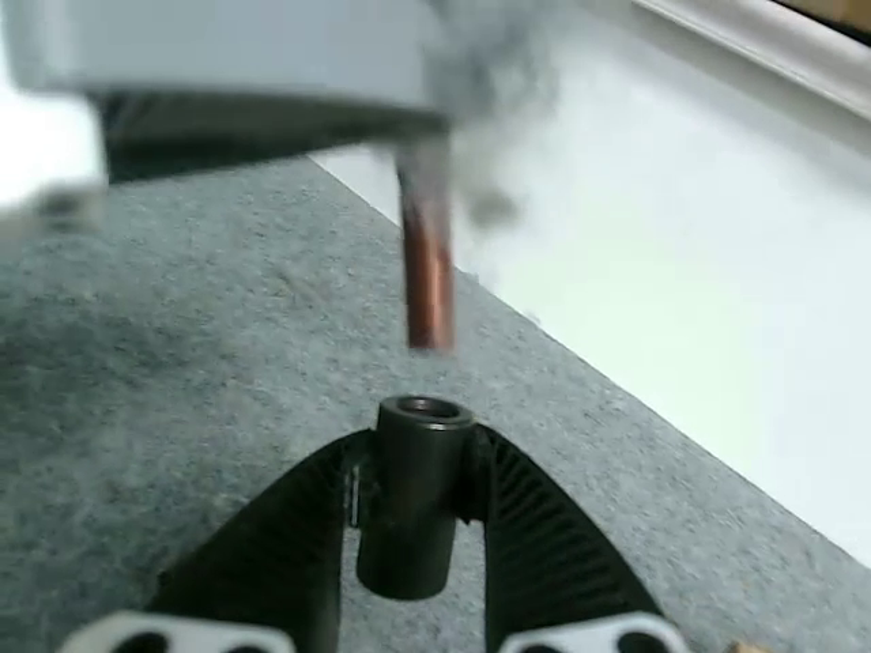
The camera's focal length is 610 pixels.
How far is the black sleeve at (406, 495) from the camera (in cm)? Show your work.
Actual span ≈ 3.9 cm
Opposite edges: (389, 598), (423, 397)
Span in pixels = √((423 − 389)² + (598 − 397)²) = 204 px
Distance from the camera = focal length × actual span ÷ span in pixels = 610 × 3.9 ÷ 204 = 11.7 cm
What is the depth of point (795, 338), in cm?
40.4
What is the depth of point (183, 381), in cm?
28.2
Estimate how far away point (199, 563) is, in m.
0.082
